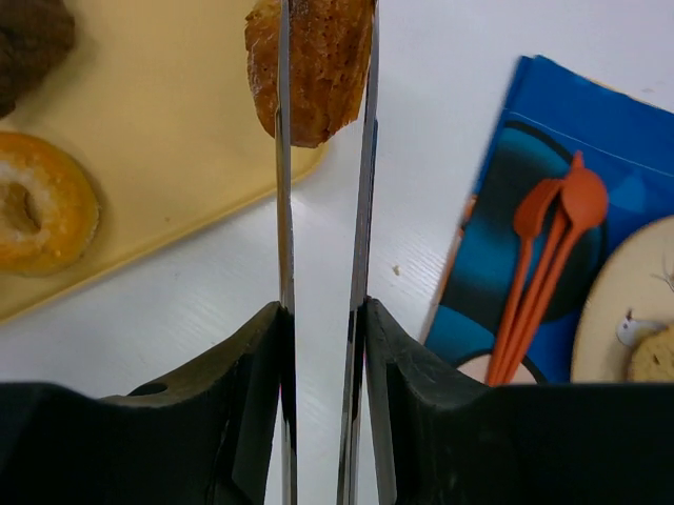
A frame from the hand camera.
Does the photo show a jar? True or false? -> false
Tell me how far it is between the spot at column 563, row 259 and the bread at column 313, row 74. Measure in cm. -> 23.4 centimeters
